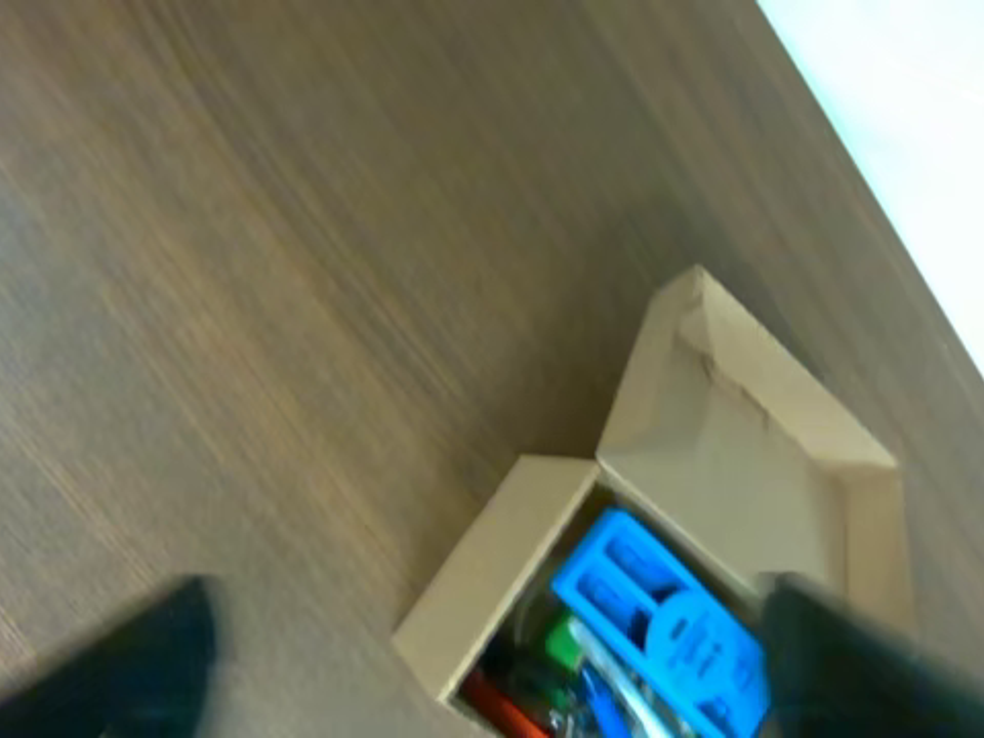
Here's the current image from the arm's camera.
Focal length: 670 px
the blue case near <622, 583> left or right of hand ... right
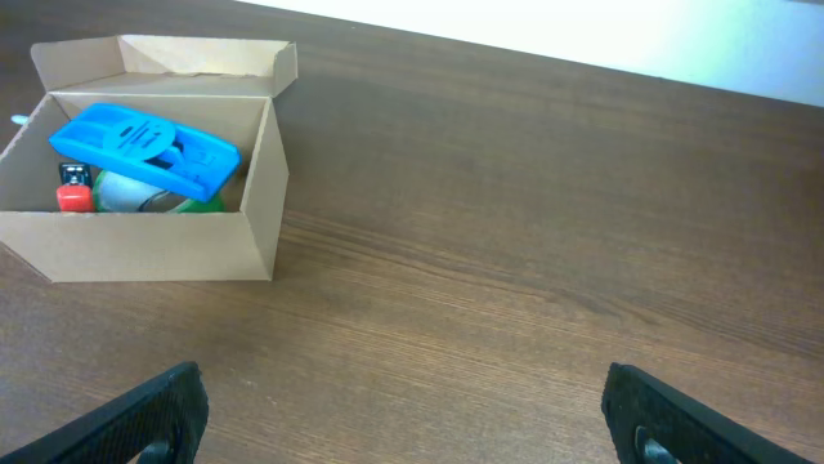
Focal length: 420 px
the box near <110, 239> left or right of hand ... left
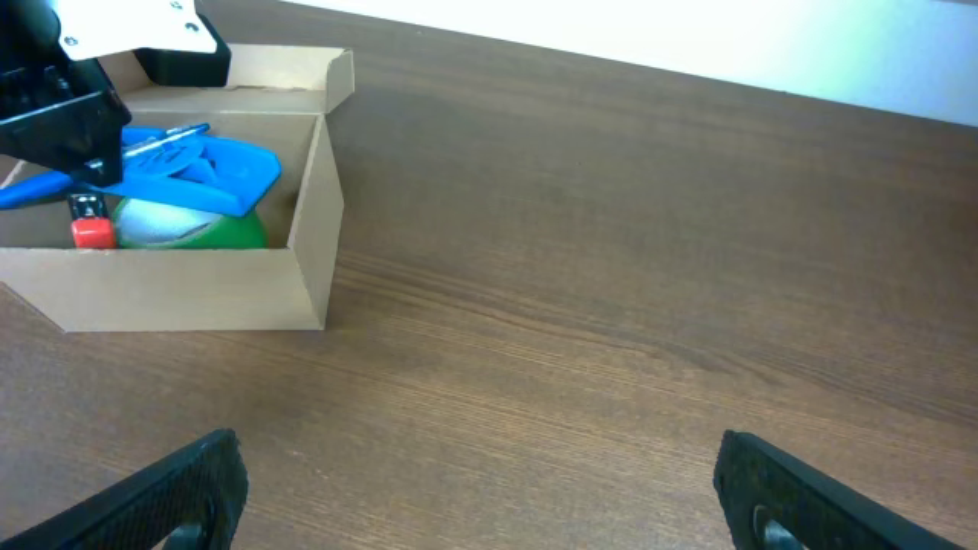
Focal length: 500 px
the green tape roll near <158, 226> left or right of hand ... left
